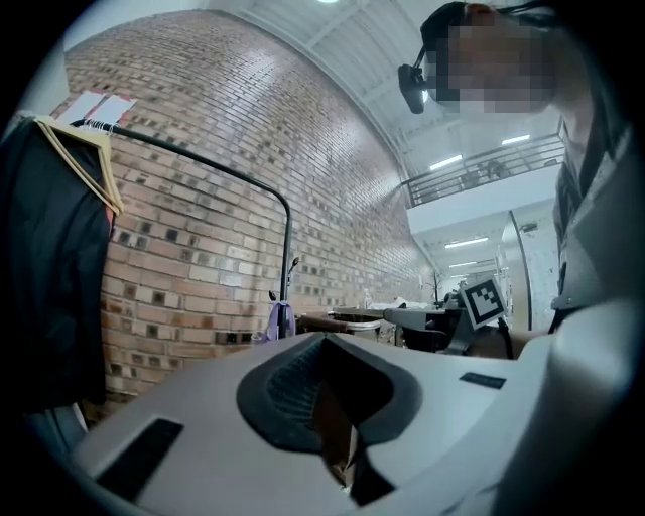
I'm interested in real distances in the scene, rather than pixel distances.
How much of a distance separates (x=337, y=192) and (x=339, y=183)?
0.136 m

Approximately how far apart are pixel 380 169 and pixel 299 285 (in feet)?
8.727

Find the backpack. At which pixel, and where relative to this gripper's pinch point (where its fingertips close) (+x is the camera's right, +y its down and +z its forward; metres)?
[279,320], offset (-0.158, 0.162, 0.371)

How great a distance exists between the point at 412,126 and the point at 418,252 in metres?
4.042

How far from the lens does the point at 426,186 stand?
132.47 inches

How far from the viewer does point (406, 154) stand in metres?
4.325

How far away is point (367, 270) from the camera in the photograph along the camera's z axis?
4.696 feet

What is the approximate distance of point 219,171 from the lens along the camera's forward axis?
0.602 m

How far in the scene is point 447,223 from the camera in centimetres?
268.1

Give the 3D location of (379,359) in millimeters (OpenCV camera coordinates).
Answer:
(30, 55, 71)

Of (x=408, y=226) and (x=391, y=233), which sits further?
(x=408, y=226)

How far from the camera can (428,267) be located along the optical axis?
14.793ft

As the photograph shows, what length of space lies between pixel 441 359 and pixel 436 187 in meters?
4.679

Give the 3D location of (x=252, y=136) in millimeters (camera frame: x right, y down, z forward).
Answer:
(-448, -755, 754)

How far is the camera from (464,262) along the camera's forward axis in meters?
4.531

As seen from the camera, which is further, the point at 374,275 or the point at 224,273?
the point at 374,275

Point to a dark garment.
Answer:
(45,272)

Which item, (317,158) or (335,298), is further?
(317,158)

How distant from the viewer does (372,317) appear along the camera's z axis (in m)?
0.758
